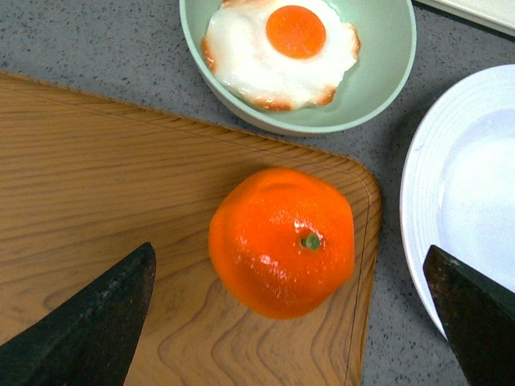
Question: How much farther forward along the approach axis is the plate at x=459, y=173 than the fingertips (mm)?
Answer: 135

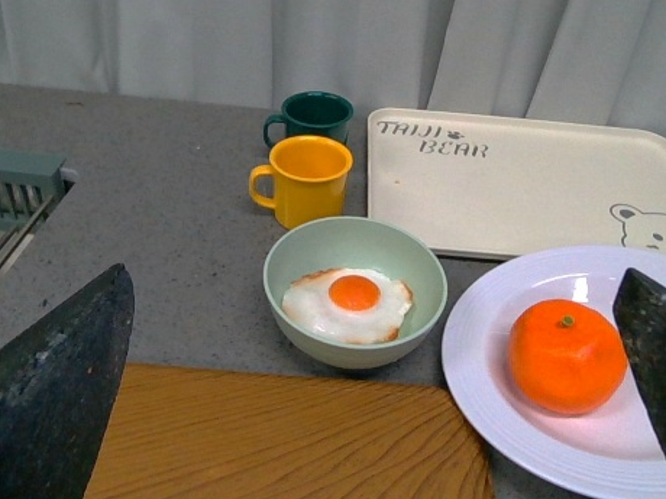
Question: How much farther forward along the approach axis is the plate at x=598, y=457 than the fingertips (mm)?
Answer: 142

